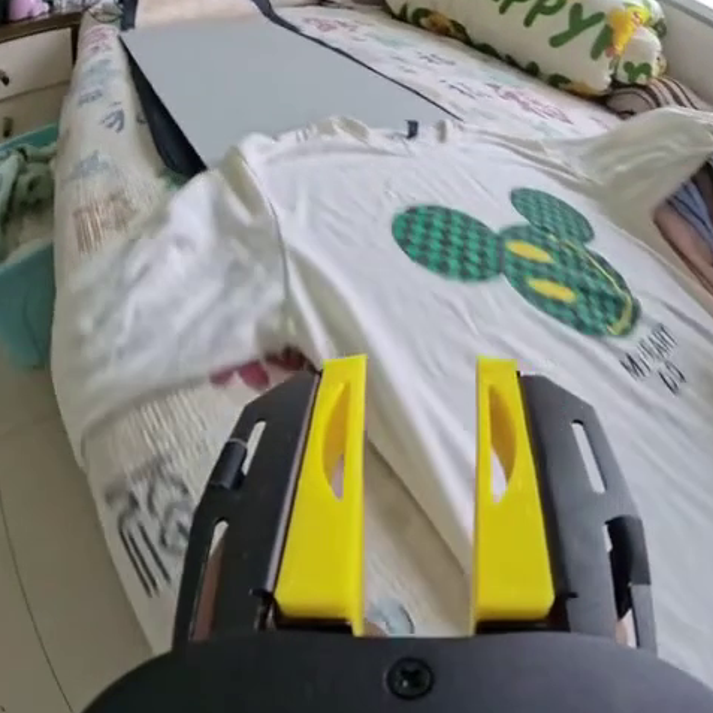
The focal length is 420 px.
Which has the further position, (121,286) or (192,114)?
(192,114)

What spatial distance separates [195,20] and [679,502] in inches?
56.81

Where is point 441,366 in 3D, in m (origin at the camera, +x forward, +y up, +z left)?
(0.288, -0.007, -0.059)

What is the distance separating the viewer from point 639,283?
0.409 metres

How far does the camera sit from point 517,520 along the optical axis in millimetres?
70

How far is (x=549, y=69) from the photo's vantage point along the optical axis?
3.707 ft

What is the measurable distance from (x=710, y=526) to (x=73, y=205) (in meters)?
0.673

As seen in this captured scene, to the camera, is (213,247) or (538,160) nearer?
(213,247)

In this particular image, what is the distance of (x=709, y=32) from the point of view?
3.069 ft

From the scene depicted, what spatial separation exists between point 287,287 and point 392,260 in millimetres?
98

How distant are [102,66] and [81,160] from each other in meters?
0.415

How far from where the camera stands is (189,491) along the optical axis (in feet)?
0.740

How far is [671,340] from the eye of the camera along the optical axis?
355mm

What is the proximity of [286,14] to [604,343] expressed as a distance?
1.428 metres

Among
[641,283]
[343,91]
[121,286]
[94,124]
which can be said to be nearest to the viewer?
[121,286]

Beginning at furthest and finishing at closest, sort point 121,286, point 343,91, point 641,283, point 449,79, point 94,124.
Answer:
point 449,79 → point 343,91 → point 94,124 → point 641,283 → point 121,286

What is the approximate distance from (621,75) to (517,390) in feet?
5.222

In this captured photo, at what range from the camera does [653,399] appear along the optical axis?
0.982 ft

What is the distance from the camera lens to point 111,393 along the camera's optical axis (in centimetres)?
25.6

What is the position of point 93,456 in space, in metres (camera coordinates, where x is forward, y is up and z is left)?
(0.248, -0.065, 0.175)

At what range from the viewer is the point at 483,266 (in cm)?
37.0

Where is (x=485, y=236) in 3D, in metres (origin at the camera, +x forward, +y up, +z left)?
(0.401, 0.122, -0.128)

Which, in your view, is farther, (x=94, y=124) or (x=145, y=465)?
(x=94, y=124)
